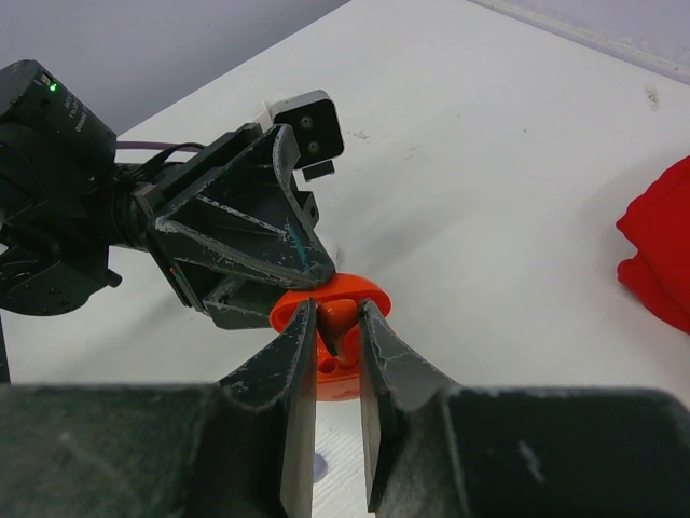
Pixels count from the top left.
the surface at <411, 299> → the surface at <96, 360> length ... 29.3 centimetres
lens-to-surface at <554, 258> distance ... 34.4 centimetres
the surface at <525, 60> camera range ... 48.7 centimetres
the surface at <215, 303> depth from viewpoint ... 20.3 centimetres
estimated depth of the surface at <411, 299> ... 35.1 centimetres
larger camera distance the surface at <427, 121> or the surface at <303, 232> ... The surface at <427, 121>
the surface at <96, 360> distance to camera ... 38.6 centimetres
